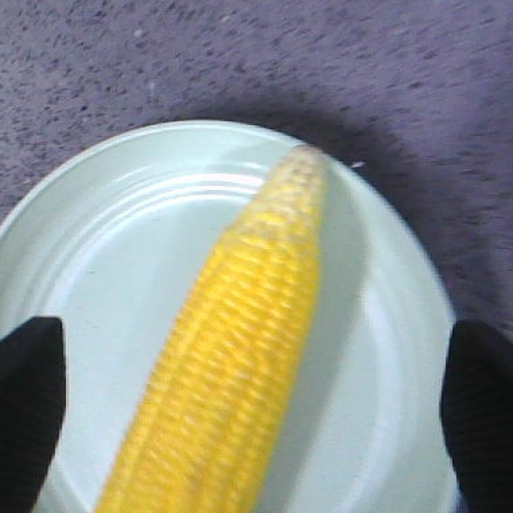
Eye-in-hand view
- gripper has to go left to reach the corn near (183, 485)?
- Yep
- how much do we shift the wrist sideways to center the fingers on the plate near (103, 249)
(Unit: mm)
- 63 millimeters to the left.
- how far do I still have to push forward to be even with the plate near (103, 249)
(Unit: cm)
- Looks like 14.6 centimeters.
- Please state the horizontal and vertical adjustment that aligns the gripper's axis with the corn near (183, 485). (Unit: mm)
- It's 23 millimeters to the left and 86 millimeters down.
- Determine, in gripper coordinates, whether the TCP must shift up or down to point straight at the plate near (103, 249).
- Move down.
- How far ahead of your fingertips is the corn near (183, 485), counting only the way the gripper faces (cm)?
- About 6.0 centimeters along the axis.
